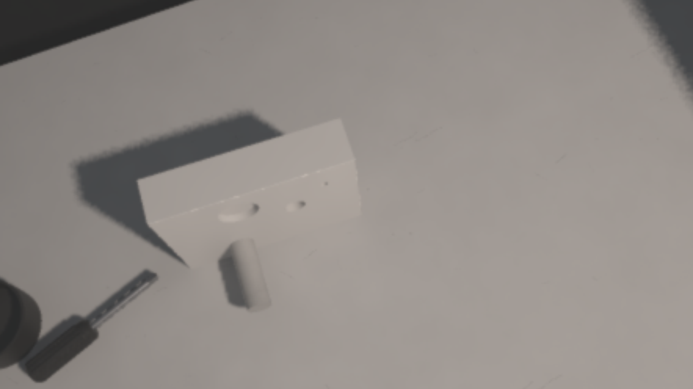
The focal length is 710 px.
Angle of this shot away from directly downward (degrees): 22
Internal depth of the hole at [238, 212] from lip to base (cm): 0.6
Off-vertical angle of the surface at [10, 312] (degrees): 90
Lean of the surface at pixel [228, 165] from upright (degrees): 90
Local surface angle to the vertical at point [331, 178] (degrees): 0
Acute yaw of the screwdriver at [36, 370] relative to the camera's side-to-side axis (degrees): 41
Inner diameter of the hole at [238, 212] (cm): 3.4
